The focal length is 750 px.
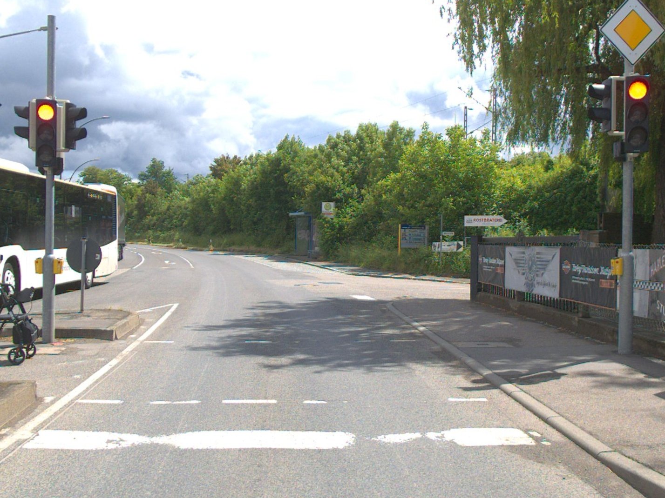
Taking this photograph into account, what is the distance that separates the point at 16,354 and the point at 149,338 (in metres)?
2.58

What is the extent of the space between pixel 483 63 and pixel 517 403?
12336 mm

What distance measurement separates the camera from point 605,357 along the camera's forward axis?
8835 millimetres

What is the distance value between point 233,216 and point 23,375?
69962 millimetres

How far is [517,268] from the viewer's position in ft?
47.2

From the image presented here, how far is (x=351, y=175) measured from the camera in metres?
47.7

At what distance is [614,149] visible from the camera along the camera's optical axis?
1967 centimetres

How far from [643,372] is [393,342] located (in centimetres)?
362

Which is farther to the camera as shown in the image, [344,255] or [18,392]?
[344,255]

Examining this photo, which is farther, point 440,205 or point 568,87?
point 440,205

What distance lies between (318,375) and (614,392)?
299 cm

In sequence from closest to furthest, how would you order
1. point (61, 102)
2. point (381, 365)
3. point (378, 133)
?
point (381, 365) < point (61, 102) < point (378, 133)

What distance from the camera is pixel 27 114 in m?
9.97

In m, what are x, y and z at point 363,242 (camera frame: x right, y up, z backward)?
(1.75, 0.32, -42.69)

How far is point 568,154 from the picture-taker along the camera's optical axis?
21.6 metres

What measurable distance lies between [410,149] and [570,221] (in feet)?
27.9

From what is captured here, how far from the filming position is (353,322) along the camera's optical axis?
13.2 m

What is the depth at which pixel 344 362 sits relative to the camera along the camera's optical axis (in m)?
9.17

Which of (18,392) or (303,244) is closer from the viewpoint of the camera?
(18,392)

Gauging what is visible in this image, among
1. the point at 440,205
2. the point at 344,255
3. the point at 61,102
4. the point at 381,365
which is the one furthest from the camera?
the point at 344,255

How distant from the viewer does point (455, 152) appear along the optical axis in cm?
3536

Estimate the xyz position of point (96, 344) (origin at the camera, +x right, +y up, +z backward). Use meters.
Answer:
(-3.21, -1.24, -10.19)

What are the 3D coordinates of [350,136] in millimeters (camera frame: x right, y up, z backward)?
(1255, 7409, -51631)
